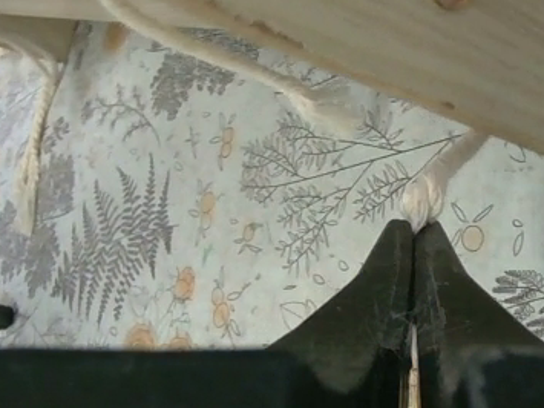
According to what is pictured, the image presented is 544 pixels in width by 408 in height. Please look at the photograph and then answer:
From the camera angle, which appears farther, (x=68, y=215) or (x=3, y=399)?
(x=68, y=215)

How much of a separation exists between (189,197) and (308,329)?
29.5 centimetres

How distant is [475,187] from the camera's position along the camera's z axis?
22.5 centimetres

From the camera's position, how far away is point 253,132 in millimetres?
340

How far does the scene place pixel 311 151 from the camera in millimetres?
302

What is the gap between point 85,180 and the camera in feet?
1.618

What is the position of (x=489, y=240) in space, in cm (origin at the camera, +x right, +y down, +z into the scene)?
(7.4, 1.3, 21.8)

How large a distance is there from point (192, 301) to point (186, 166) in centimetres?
7.7

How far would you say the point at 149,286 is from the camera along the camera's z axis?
1.304 ft

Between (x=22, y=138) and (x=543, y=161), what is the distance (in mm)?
504

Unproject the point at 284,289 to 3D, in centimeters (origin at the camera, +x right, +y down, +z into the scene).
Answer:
(0.7, 3.7, 30.1)

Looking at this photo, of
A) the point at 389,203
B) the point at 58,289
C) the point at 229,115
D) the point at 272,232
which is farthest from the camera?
the point at 58,289

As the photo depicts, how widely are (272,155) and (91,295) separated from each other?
0.188m

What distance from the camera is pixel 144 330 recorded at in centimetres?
39.3

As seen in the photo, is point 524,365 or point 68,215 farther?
point 68,215

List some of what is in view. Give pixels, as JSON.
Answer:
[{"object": "cream cord", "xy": [222, 62]}]

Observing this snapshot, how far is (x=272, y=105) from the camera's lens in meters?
0.331

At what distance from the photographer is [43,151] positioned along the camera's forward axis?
0.567 metres
